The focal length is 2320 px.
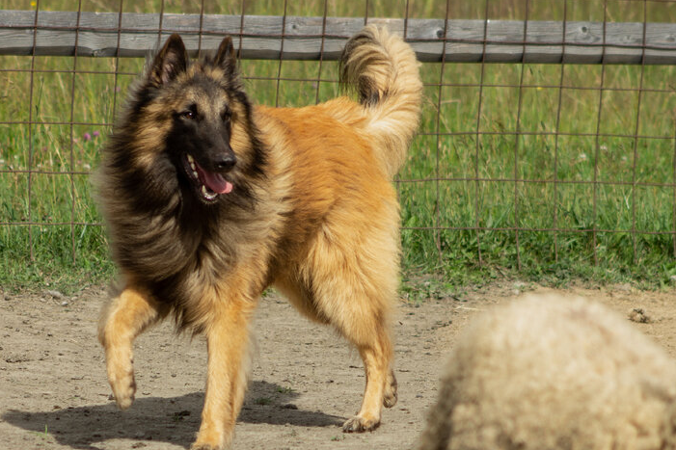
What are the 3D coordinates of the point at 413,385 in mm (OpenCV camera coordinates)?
(408, 873, 12591)

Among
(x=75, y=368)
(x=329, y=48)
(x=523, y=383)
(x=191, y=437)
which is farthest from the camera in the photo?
(x=329, y=48)

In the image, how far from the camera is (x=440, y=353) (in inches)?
537

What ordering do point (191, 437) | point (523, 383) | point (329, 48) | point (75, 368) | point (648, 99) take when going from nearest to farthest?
point (523, 383), point (191, 437), point (75, 368), point (329, 48), point (648, 99)

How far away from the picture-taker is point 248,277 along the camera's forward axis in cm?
1038

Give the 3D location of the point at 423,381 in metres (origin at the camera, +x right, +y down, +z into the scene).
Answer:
(0.47, 0.86, 12.73)

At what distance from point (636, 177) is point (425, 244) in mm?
2105

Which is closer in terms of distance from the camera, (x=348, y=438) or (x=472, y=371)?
(x=472, y=371)

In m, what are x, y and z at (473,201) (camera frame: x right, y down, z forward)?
(1.02, -0.17, 17.58)

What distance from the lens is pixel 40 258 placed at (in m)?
16.1

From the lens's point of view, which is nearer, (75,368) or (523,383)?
(523,383)

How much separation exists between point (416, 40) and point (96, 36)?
2155 mm

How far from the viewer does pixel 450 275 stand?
53.5 feet

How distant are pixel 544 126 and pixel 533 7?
823 centimetres

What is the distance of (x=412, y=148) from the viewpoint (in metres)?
19.3

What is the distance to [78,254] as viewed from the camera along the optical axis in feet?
53.0

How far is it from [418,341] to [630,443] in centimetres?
901

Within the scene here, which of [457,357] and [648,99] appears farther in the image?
[648,99]

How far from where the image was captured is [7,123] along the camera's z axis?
16487mm

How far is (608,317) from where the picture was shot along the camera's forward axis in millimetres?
5985

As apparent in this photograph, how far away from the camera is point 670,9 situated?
27.1 meters

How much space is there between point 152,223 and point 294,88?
1094cm

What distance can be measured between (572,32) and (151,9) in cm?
934
